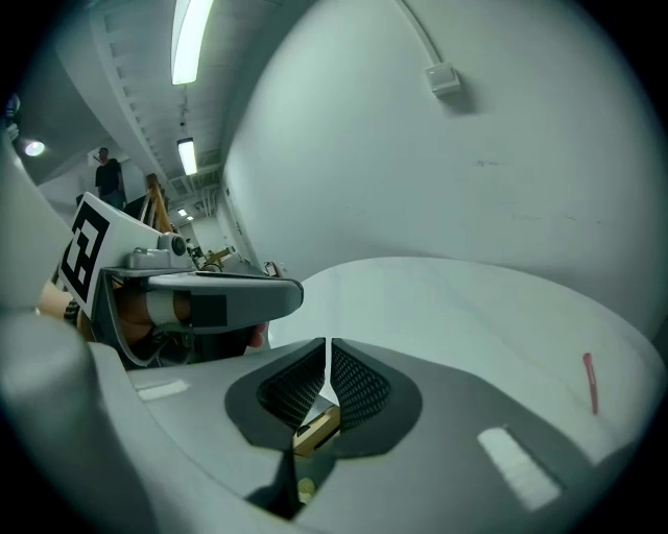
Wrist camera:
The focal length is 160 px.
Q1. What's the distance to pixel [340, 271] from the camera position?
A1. 605 millimeters

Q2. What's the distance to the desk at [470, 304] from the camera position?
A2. 285 millimeters

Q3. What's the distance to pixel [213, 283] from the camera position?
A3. 73 millimeters

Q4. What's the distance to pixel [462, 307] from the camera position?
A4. 286 millimeters

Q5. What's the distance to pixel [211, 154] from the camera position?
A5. 2146 millimeters

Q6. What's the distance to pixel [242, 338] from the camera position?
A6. 117 millimeters

